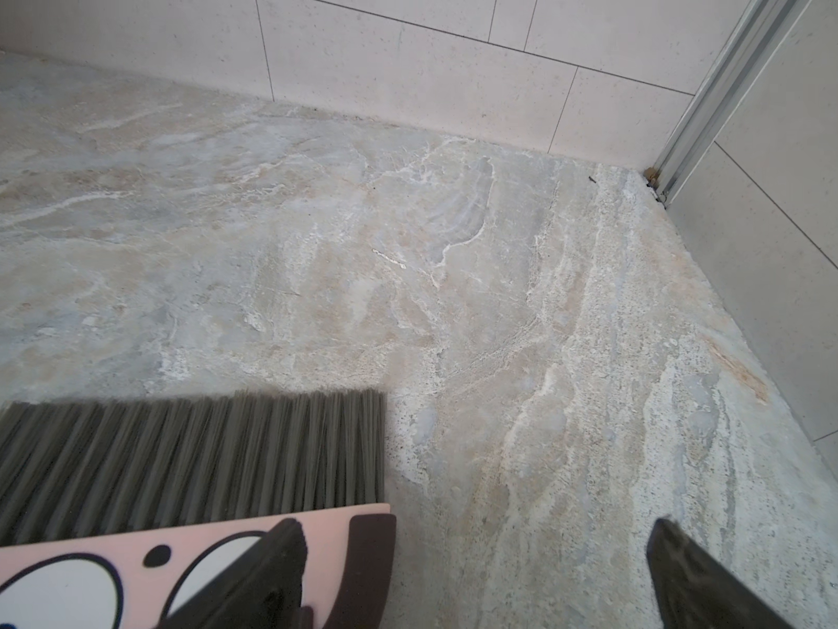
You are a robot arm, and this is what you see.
The lateral move that lines the hand up with the dark brown brush located at (88, 466) is 150 millimeters left.
The approach depth from the fingertips to the dark brown brush located at (88, 466) is about 45 millimeters.
